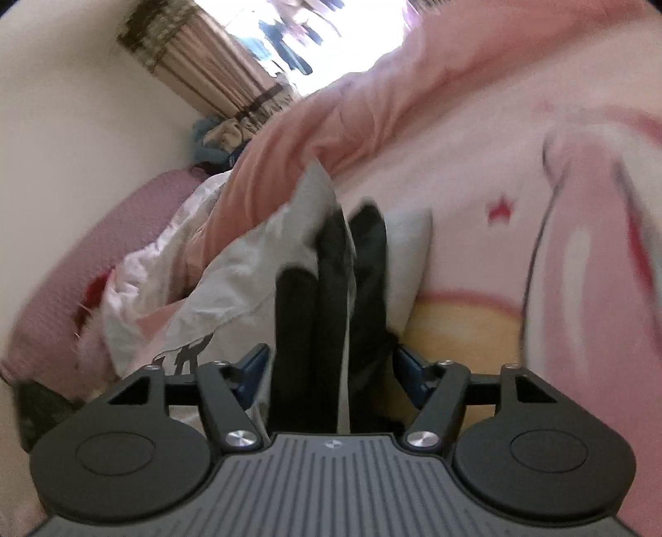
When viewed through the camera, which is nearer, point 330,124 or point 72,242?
point 330,124

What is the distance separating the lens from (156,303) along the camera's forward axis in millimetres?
757

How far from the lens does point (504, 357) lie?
0.126 meters

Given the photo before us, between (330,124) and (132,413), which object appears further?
(330,124)

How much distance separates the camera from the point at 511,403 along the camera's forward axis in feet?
0.207

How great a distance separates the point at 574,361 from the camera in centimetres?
9.7

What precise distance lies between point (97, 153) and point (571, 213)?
2510 mm

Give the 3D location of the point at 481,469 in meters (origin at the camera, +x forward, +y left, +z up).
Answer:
(0.044, -0.027, -0.036)

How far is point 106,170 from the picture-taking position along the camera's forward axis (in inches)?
65.72

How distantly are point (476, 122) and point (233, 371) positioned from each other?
34.0 centimetres

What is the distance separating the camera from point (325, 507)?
40 mm

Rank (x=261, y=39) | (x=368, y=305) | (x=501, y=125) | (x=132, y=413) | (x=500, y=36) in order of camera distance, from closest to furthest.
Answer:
(x=132, y=413) < (x=368, y=305) < (x=501, y=125) < (x=500, y=36) < (x=261, y=39)

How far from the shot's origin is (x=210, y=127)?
2292mm

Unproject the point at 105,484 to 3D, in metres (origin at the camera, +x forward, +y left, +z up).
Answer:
(0.034, 0.041, -0.037)

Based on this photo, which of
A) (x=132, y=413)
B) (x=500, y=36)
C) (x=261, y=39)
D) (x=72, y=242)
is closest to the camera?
(x=132, y=413)

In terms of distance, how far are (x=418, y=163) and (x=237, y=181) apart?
0.454m

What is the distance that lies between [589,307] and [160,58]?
3103 mm

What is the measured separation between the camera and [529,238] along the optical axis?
15.6 centimetres

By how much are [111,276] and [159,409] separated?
1207 millimetres

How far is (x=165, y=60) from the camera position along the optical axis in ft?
6.223

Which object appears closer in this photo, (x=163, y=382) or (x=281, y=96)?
(x=163, y=382)

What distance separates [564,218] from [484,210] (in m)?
0.062

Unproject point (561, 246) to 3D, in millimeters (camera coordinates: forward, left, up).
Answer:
(136, -126, 17)
